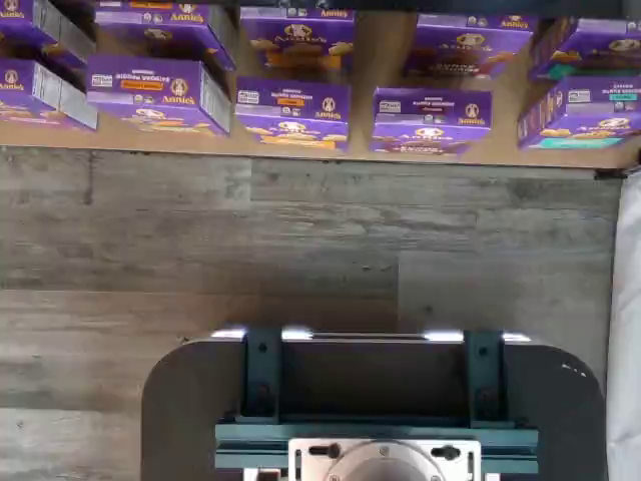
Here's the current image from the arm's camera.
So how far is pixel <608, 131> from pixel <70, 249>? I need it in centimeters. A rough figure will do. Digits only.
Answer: 84
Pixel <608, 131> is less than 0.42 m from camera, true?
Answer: no
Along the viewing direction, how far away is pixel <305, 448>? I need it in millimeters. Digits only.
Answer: 597
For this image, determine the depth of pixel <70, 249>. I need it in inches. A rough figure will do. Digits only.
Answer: 40
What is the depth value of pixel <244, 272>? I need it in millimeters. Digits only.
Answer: 1004
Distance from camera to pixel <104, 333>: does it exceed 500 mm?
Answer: yes
